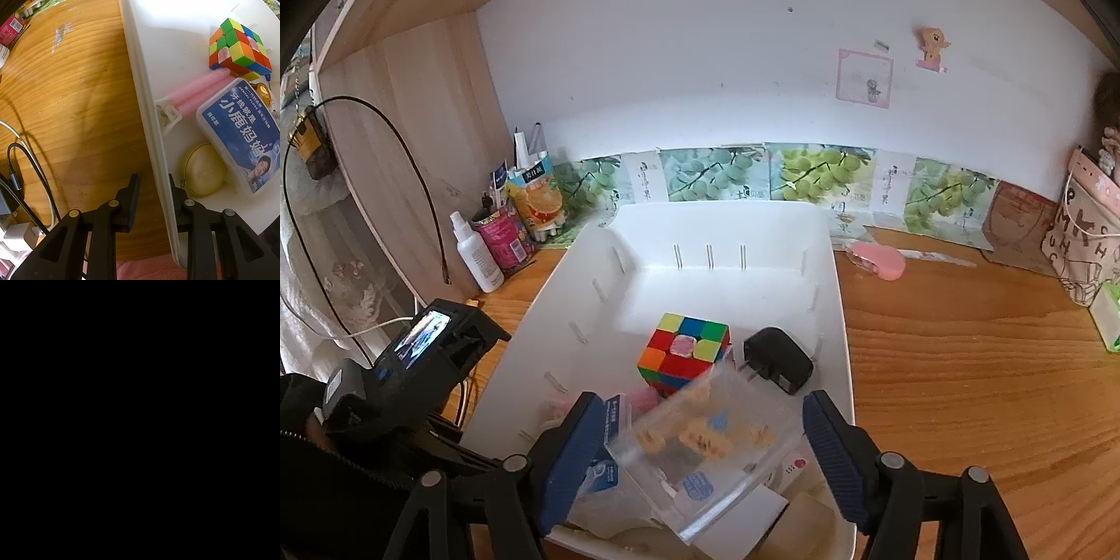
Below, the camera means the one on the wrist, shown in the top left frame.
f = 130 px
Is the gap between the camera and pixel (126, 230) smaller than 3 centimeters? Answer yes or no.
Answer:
no
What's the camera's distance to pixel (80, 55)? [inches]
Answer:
Around 4.2 inches.
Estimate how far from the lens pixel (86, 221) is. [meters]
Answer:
0.068 meters, roughly.
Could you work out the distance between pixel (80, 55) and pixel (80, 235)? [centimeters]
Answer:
I'd say 15.6 centimeters.
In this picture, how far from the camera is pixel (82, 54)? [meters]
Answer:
Maybe 0.107 meters.
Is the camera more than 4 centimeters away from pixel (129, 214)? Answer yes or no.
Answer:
yes
